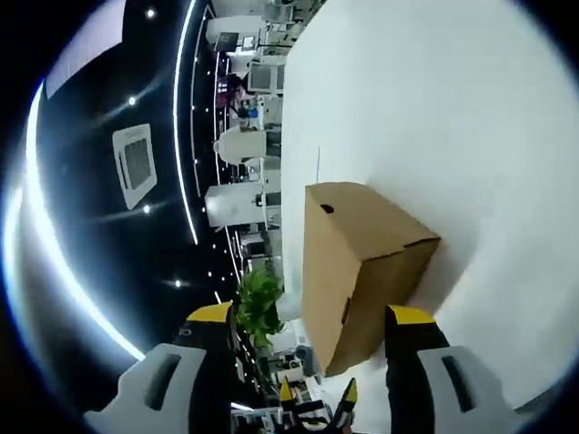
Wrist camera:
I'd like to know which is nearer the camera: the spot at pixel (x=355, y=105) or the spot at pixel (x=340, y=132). the spot at pixel (x=355, y=105)
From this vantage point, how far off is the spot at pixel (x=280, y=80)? 210 cm
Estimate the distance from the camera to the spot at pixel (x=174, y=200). 352 cm
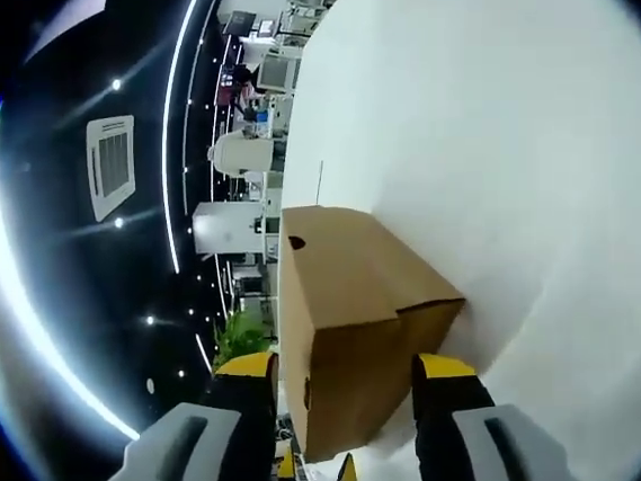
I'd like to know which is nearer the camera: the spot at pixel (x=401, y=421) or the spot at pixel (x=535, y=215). the spot at pixel (x=535, y=215)
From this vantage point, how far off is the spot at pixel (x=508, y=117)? 8 cm
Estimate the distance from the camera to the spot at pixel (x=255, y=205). 595 cm
